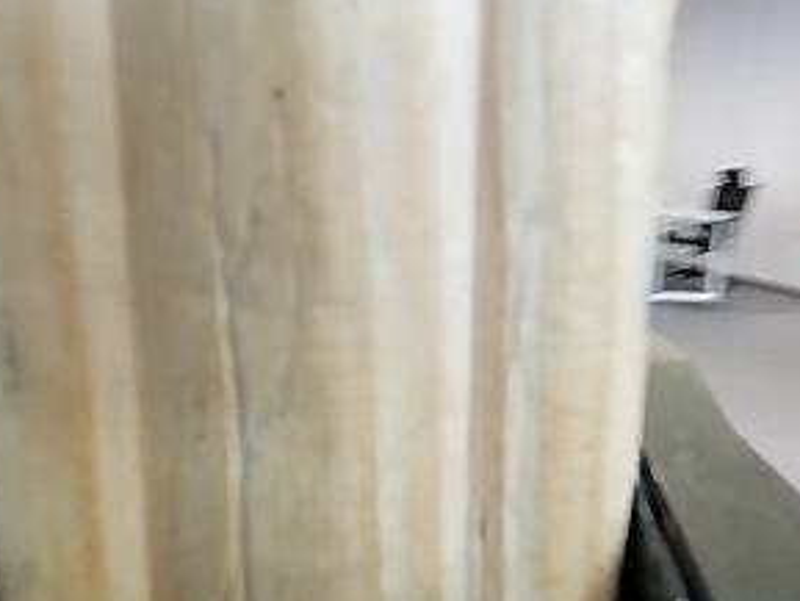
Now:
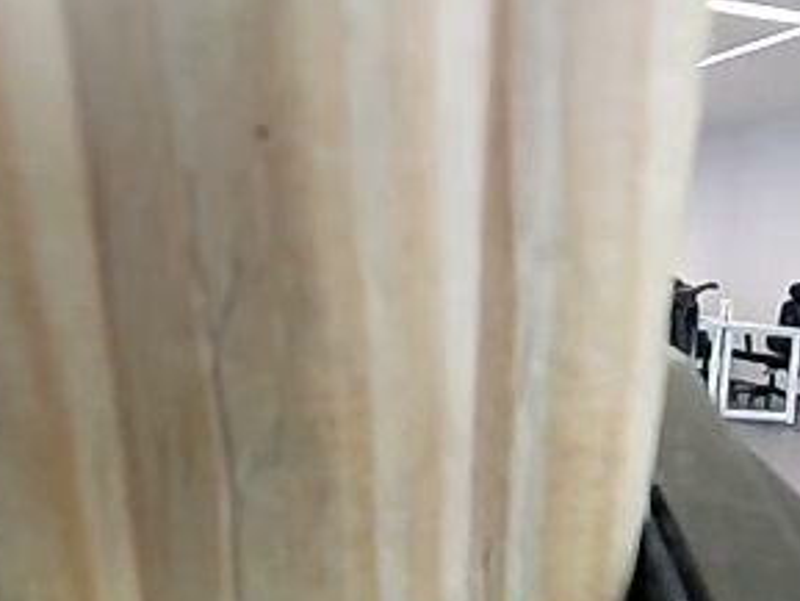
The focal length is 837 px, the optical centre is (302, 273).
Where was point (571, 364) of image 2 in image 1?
moved
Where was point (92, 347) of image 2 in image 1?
moved
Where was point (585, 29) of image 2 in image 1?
moved
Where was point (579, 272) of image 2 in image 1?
moved
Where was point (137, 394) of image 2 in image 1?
moved
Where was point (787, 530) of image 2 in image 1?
on the gripper
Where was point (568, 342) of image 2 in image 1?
moved
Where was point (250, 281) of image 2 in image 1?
moved
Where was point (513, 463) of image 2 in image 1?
moved
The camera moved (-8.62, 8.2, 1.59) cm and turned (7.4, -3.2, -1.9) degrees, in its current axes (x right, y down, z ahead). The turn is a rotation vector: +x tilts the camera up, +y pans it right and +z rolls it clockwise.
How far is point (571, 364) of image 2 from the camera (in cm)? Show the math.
Same point in image 1: it moved, so can't triangulate
Depth by eye ≈ 5.6 cm
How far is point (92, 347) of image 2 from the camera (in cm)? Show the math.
Same point in image 1: it moved, so can't triangulate
Depth by eye ≈ 5.5 cm
